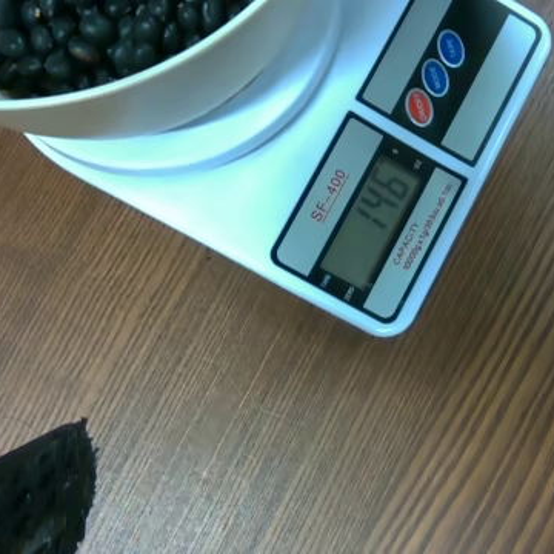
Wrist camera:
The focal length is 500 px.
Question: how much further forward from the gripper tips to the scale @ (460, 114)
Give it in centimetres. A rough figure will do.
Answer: 14

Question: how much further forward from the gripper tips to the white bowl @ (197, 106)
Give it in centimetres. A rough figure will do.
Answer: 9

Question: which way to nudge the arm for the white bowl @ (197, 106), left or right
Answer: left

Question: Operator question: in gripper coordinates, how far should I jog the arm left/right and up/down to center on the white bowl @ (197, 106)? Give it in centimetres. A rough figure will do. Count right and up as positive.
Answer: [-4, +5]

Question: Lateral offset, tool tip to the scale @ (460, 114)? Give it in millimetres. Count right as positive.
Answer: +51

